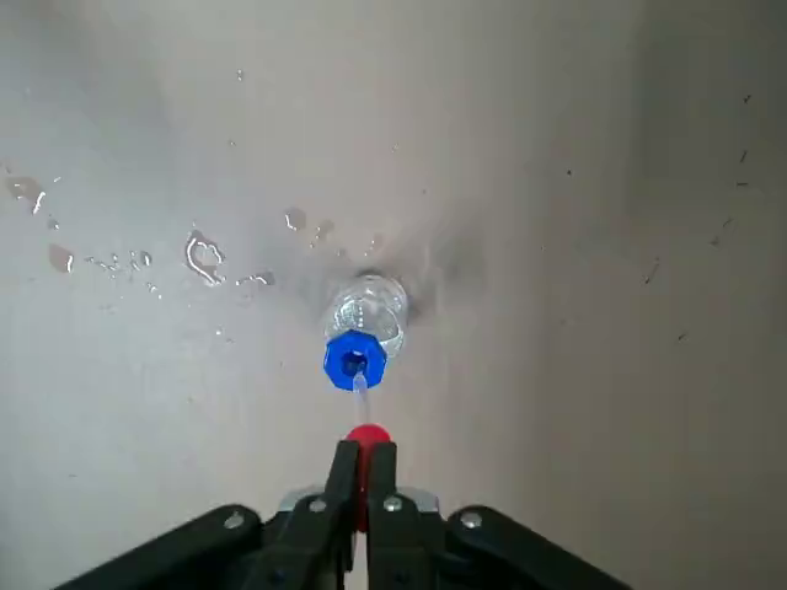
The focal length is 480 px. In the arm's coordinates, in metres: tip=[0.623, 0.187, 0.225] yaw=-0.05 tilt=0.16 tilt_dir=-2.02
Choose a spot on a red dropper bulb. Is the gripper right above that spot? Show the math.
Red dropper bulb: at (364, 434)
Going straight down, the gripper lands at: (398, 317)
Gap right in the image ≈ -0.001 m
Gap up in the image ≈ 0.008 m (measured parallel to the ground, though from here the point appears below the landing spot)
Image right, in the arm's axes = (cos(yaw), sin(yaw)) = (cos(-0.05), sin(-0.05)) = (0.999, -0.050)
Image up, in the arm's axes = (-sin(yaw), cos(yaw)) = (0.050, 0.999)
Move = gap right × image right + gap up × image up = -0.001 × (0.999, -0.050) + 0.008 × (0.050, 0.999) = (-0.001, 0.008) m
Goal = tip + move = (0.623, 0.187) + (-0.001, 0.008) = (0.622, 0.195) m
Distance to move = √((-0.001)² + 0.008²) = 0.008 m
Lined up (within 0.02 m)? 0.008 < 0.02, so yes
